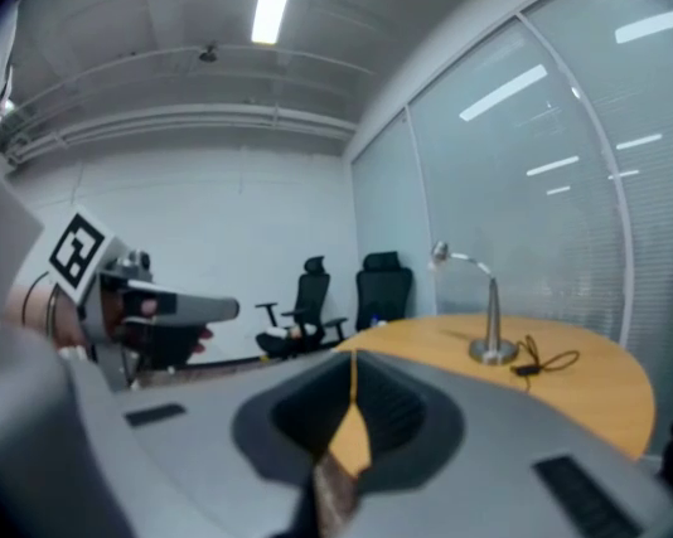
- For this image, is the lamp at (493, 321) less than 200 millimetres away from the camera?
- No
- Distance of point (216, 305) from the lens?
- 161 millimetres
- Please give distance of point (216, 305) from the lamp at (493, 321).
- 648 millimetres
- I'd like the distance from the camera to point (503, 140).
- 635 millimetres
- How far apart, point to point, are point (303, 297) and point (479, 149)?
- 1895 millimetres
